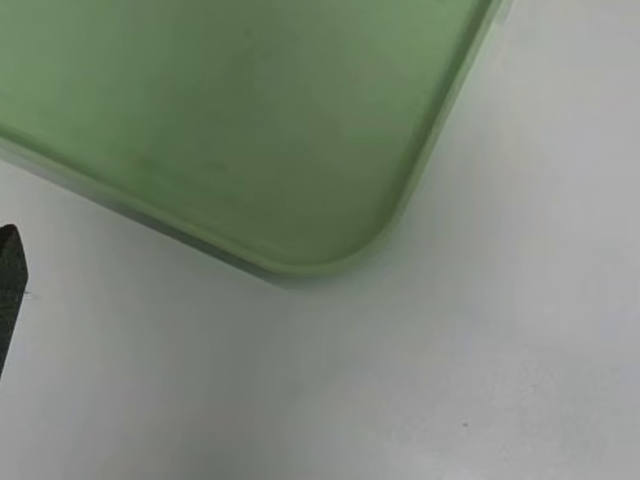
Input: In this picture, how far from the camera is the point at 104,317?
Output: 28.3 centimeters
Input: In the actual world, the point at 104,317 is how far from the point at 463,13?
Output: 16.0 centimeters
Input: Quick one: depth of the point at 631,358?
Output: 27.8 centimeters
Input: Estimate the distance between the camera and the point at 189,108.
Output: 29.2 centimeters
Input: Checking: how far is the point at 618,301 from my camera right now?
Output: 28.1 centimeters
Input: The point at 463,13 — depth?
Output: 29.6 centimeters
Input: Estimate depth: the point at 276,16.
Output: 29.7 centimeters
Input: If you measured straight from the point at 631,358 to the point at 618,301 with a ruler, what would you get?
Output: 1.9 centimeters
